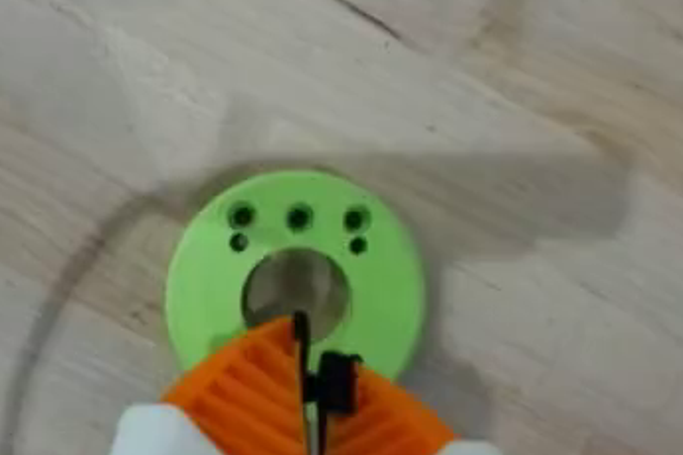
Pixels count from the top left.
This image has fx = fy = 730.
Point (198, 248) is 20 mm above the table.
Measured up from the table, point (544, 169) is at 0 mm.
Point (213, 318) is 20 mm above the table.
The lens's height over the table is 261 mm.
